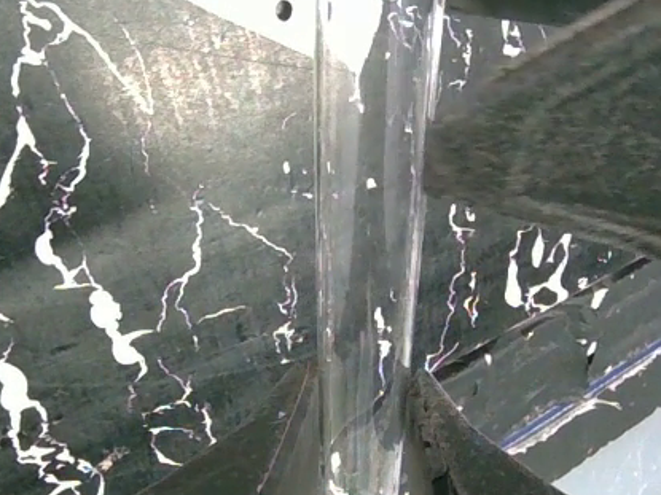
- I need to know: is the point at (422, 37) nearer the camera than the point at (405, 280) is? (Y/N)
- Y.
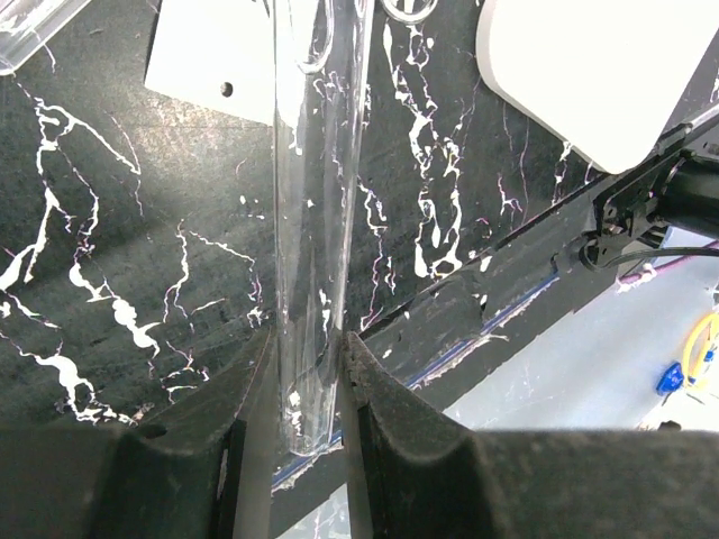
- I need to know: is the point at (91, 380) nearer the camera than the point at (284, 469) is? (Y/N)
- Y.
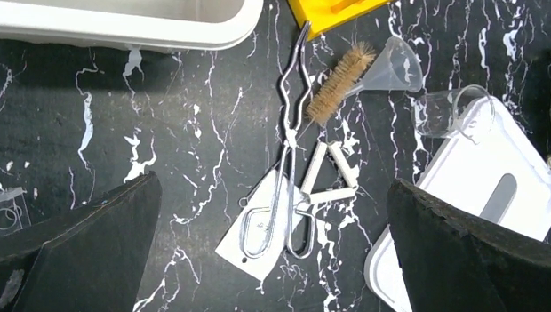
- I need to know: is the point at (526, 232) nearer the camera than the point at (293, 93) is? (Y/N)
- N.
